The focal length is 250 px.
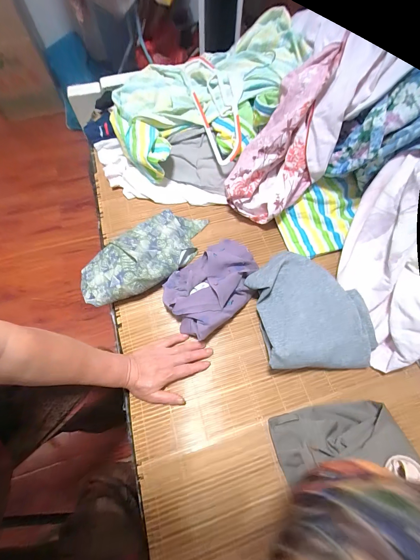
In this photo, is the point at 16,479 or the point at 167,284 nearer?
the point at 167,284

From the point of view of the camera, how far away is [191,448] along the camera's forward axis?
43.1 centimetres

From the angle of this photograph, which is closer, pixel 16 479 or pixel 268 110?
pixel 268 110

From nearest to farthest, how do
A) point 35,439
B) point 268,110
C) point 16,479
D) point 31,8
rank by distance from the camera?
point 35,439 → point 268,110 → point 16,479 → point 31,8

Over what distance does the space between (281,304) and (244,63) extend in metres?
0.615

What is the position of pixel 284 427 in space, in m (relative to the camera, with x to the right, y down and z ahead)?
(0.125, 0.250, 0.429)

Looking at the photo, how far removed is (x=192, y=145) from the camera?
0.678 meters

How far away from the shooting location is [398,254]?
472mm

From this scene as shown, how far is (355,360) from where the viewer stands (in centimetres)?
46.9

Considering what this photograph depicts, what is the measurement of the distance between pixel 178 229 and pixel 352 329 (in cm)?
41.3

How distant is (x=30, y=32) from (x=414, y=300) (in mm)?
2059

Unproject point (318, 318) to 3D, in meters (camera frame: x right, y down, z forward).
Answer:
(0.201, 0.071, 0.468)

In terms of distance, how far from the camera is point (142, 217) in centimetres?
63.4

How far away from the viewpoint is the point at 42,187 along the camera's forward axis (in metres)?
1.320

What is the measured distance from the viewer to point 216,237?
0.616m

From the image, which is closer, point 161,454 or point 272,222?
point 161,454

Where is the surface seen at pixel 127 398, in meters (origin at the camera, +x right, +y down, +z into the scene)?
(-0.157, 0.226, 0.482)

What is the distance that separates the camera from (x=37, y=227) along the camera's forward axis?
1191 millimetres

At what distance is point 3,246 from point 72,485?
1.034 metres

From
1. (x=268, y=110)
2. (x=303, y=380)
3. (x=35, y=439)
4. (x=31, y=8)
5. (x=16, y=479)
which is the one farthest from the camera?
(x=31, y=8)

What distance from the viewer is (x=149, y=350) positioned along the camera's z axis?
48.8 centimetres

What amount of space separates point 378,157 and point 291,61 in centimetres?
33.5

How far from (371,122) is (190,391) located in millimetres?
631
